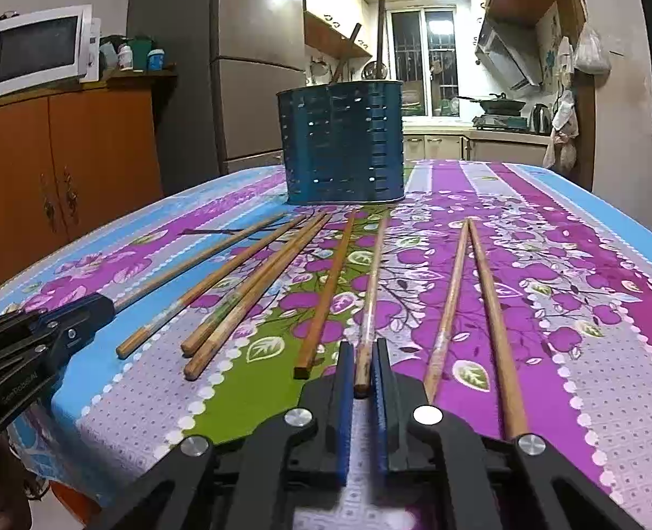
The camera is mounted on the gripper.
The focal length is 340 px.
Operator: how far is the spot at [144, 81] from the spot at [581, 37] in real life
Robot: About 174.4 cm.
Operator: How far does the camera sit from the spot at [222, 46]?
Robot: About 87.6 cm.
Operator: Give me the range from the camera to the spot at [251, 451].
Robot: About 6.6 cm.
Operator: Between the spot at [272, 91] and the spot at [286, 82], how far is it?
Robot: About 11.4 cm.
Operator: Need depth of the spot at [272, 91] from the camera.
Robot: About 114.3 cm.
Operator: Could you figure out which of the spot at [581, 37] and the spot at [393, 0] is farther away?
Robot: The spot at [393, 0].
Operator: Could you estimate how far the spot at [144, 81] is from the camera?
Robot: About 88.2 cm.
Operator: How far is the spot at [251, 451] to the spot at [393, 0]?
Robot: About 405.1 cm.
